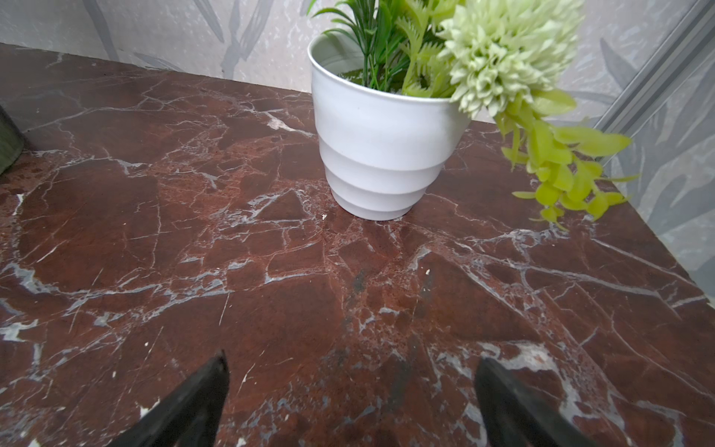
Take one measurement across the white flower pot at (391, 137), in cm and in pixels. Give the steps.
Actual span ≈ 10.6 cm
Edges: (313, 103), (435, 178)
Span in pixels = √((435 - 313)² + (178 - 103)²) = 143 px
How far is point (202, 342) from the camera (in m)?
0.159
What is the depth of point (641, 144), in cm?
34.6
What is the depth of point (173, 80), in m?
0.381
